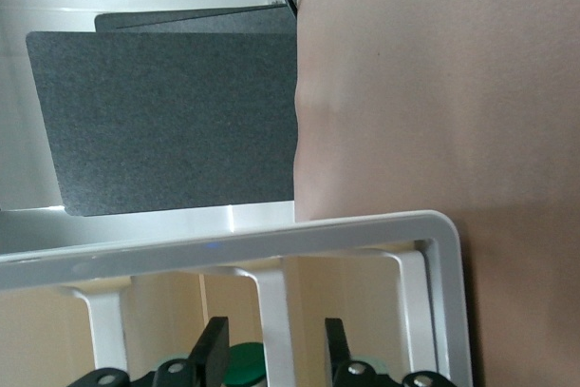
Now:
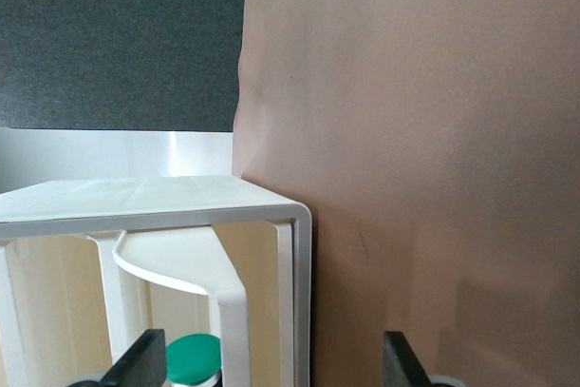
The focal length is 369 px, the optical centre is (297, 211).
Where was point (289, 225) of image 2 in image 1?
[418, 254]
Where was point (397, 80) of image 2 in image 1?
out of view
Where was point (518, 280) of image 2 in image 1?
out of view
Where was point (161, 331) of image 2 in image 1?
on the gripper
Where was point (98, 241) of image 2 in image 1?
[91, 299]
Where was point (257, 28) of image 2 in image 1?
[317, 38]
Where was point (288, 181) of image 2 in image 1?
[388, 200]
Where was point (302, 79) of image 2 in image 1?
[401, 40]
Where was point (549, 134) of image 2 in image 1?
out of view
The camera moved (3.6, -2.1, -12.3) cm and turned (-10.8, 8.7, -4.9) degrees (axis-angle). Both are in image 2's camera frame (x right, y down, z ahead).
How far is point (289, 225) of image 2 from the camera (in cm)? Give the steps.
Match in image 1: (418, 254)
Lens distortion: small
Without the rotation = (418, 254) rotated by (10.8, -8.7, 4.9) degrees = (357, 191)
Parallax in x = 357 - 289 = 68 px
Pixels from centre = 357 - 297 = 60 px
Depth = (focal length · move right - pixels from centre · move ahead) / parallax = (369 · 3.6 - 60 · (-12.3)) / 68 = (1328.4 - (-738)) / 68 = 2066.4 / 68 = 30.4 cm
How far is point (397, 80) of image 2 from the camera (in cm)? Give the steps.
Match in image 1: out of view, so can't triangulate
Depth ≈ 19.0 cm
